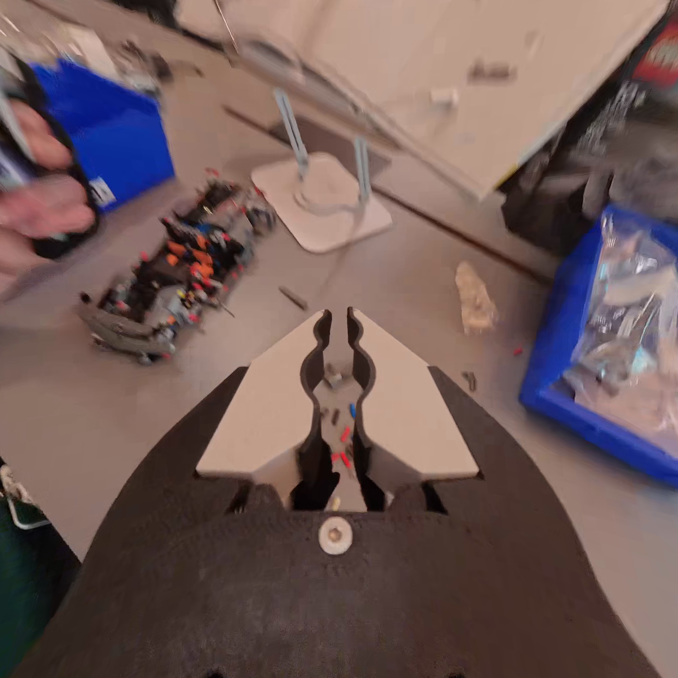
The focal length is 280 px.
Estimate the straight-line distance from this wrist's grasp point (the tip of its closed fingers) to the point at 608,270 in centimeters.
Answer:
33.2

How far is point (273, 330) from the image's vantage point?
0.35m

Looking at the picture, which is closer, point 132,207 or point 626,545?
point 626,545

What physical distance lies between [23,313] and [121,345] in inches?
5.92

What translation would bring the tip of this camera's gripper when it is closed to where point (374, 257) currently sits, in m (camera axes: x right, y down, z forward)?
(0.054, -0.109, 0.279)

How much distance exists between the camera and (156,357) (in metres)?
0.32

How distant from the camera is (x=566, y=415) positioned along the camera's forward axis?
0.28 meters

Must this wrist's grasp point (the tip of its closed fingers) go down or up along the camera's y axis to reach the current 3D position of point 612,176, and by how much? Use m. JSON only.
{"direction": "up", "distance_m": 0.196}

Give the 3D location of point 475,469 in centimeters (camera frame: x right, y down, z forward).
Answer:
(3.1, 3.0, 6.4)

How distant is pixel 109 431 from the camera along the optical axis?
0.917 ft

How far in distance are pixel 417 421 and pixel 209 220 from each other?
367mm

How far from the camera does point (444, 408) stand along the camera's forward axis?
3.13 inches

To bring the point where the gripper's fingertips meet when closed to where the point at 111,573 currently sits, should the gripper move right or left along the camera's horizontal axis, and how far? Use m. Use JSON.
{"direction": "left", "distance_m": 0.039}

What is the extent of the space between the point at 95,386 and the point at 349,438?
27.3 cm

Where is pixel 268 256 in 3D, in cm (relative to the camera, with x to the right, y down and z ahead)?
(-10.3, -12.0, 41.4)

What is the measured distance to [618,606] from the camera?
0.810 ft

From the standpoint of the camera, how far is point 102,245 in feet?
1.29

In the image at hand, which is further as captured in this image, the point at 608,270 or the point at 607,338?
the point at 608,270

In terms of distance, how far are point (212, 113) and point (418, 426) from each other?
774mm

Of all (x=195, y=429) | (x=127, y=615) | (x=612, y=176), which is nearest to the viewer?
(x=127, y=615)

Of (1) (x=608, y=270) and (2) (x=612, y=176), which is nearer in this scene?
(1) (x=608, y=270)

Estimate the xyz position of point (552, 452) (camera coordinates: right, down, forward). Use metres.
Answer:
(0.230, 0.123, 0.308)

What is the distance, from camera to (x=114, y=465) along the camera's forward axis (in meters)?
0.27

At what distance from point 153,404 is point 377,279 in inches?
12.37

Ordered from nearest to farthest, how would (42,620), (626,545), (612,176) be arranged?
(42,620)
(626,545)
(612,176)

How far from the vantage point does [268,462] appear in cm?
6.5

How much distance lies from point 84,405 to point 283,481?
1.087ft
